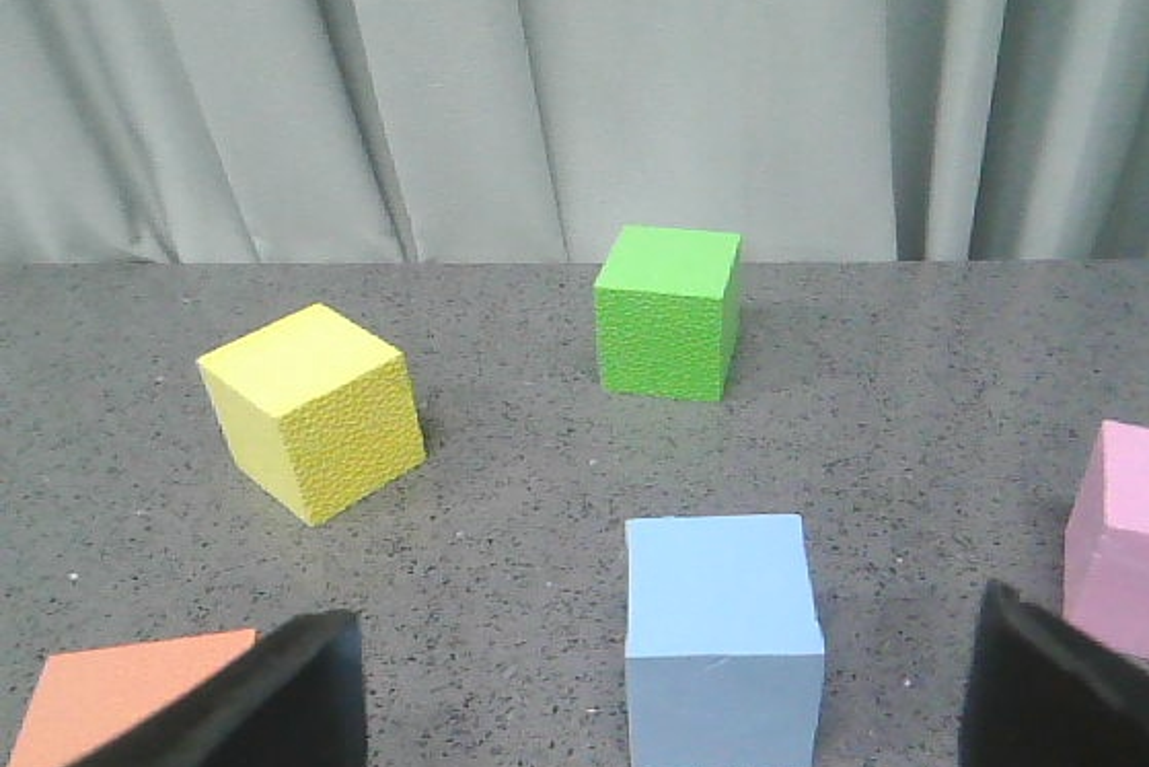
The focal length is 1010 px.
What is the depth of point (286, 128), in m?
0.55
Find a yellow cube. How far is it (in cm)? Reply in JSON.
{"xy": [315, 412], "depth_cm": 40.1}
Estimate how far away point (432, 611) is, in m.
0.39
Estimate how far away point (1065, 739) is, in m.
0.09
